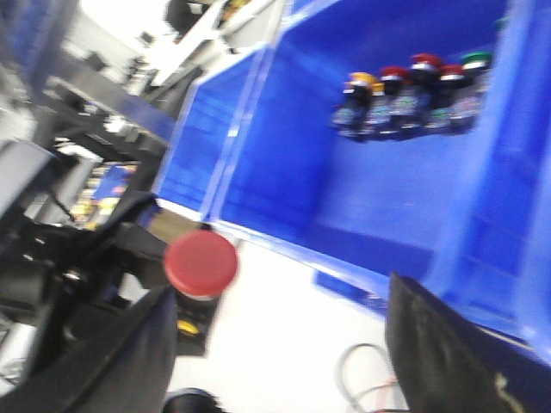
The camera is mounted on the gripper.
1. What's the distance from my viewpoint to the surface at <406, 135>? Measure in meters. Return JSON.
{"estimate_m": 0.560}
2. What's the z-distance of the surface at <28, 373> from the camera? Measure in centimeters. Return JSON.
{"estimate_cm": 23.0}
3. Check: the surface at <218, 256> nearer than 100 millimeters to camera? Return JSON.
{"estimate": false}
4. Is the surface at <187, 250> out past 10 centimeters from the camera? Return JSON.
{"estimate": true}
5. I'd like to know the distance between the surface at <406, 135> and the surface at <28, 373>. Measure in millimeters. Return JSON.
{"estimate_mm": 484}
